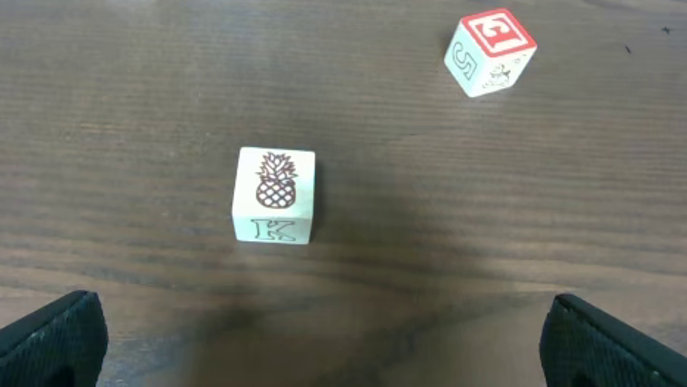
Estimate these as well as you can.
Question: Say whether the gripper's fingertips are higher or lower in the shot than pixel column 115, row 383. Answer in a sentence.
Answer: In the shot, the gripper's fingertips appear higher than pixel column 115, row 383.

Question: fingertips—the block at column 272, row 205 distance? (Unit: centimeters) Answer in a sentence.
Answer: The fingertips are 8.8 centimeters from the block at column 272, row 205.

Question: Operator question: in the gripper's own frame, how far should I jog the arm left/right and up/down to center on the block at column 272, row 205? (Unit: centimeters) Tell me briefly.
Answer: It's 1.7 centimeters left and 2.6 centimeters down.

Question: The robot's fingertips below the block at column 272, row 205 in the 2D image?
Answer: Yes.

